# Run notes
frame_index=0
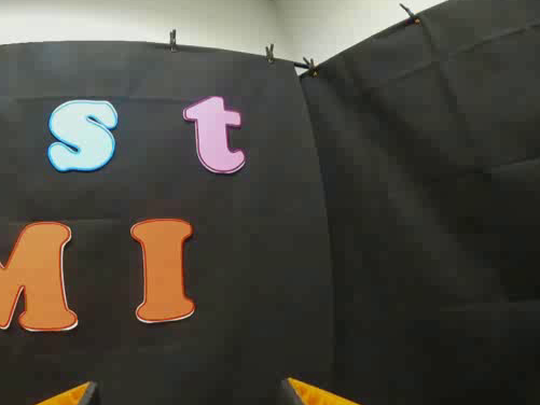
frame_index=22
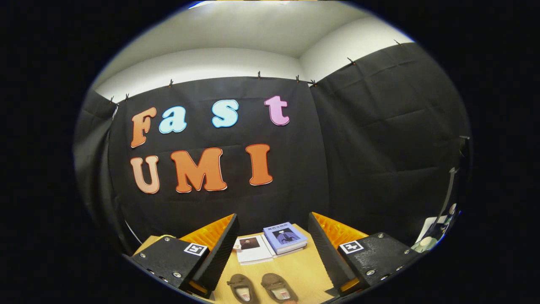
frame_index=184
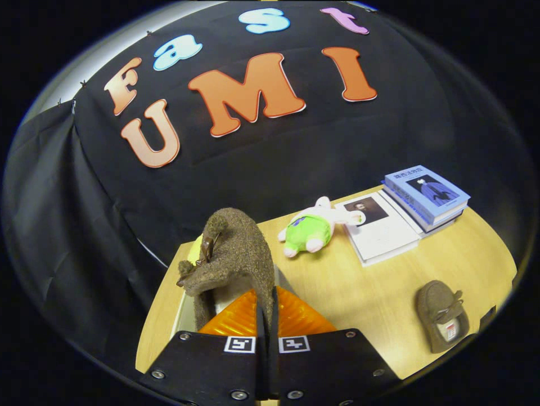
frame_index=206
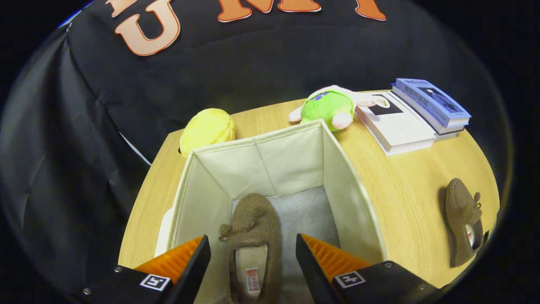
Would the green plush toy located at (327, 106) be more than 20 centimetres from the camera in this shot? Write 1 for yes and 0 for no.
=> 1
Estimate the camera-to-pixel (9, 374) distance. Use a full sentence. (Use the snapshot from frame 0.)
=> In camera coordinates, pixel (9, 374) has a depth of 60.4 centimetres.
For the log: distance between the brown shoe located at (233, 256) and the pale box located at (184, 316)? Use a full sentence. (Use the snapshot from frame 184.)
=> The pale box located at (184, 316) lies at a distance from the brown shoe located at (233, 256) of about 24.6 centimetres.
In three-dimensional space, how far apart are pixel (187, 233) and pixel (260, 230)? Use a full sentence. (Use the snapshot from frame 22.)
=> Between pixel (187, 233) and pixel (260, 230), the distance is 55.3 centimetres.
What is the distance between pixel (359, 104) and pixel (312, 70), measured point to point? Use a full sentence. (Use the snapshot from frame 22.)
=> The segment joining pixel (359, 104) and pixel (312, 70) has a length of 126.8 centimetres.
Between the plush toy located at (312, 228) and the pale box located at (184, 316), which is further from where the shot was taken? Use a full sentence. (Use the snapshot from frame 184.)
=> Given the pale box located at (184, 316) and the plush toy located at (312, 228), the farther one from the lens is the plush toy.
